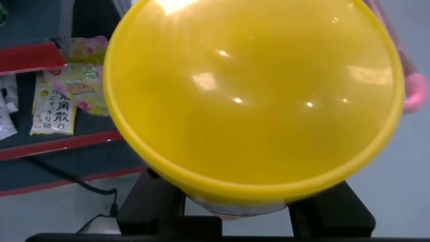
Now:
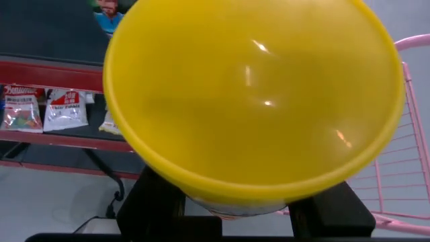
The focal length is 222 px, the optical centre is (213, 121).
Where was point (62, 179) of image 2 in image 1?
[23, 200]
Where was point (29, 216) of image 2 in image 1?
out of view
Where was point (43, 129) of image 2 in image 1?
out of view
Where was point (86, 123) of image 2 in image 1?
[15, 131]
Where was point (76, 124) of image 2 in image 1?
[5, 135]
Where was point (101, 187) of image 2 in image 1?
[66, 197]
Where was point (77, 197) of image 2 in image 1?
[44, 213]
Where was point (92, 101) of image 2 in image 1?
[16, 110]
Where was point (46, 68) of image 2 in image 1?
out of view
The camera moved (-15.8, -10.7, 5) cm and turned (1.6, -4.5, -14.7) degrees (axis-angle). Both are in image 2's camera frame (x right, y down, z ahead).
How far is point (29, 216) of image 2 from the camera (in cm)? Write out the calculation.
Same point in image 1: out of view, so can't triangulate
Depth by eye ~ 107.2 cm
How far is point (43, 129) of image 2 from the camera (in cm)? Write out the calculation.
Same point in image 1: out of view, so can't triangulate
Depth by eye ~ 70.0 cm
